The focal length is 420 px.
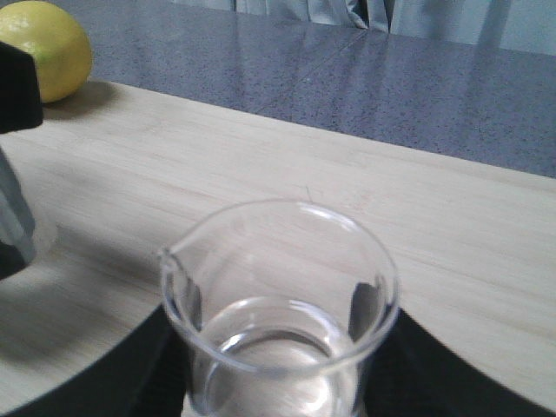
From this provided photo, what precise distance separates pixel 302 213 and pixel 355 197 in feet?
0.323

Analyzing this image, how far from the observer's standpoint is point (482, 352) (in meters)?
0.140

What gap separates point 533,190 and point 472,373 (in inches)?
6.95

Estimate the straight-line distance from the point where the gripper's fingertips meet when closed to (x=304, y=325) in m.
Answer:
0.015

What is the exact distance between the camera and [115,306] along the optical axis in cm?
15.5

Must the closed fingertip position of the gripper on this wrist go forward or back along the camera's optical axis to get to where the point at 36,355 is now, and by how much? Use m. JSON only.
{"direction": "forward", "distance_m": 0.022}

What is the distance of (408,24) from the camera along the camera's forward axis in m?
0.533

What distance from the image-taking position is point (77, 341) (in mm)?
143

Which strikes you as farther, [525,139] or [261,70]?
[261,70]

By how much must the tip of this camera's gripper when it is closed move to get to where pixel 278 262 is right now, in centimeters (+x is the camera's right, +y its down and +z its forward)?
(-0.1, -1.3, 1.1)

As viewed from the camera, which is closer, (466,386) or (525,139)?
(466,386)

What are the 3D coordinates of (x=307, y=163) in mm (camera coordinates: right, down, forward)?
(15, -20, 240)

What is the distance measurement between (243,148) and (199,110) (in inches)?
2.54

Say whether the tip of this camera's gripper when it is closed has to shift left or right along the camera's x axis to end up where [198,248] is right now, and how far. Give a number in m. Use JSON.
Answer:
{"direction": "left", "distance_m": 0.023}

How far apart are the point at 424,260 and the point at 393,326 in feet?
0.301

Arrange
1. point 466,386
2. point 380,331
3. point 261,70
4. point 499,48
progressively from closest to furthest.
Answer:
point 466,386, point 380,331, point 261,70, point 499,48

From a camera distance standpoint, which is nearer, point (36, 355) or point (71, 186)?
point (36, 355)

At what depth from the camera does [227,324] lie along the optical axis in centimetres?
12.7

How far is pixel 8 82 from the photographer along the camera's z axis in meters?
0.114

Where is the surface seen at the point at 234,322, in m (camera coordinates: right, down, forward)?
(-0.014, 0.037, 0.128)

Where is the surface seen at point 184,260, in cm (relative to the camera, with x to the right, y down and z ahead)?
(-2.5, 1.6, 11.2)

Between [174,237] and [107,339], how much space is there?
0.053m

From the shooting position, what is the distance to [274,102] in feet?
1.189

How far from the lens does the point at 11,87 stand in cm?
11.4

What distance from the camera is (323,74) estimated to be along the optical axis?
1.382 ft

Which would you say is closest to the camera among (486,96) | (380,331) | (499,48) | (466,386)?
(466,386)

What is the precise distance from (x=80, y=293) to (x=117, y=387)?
10.3 cm
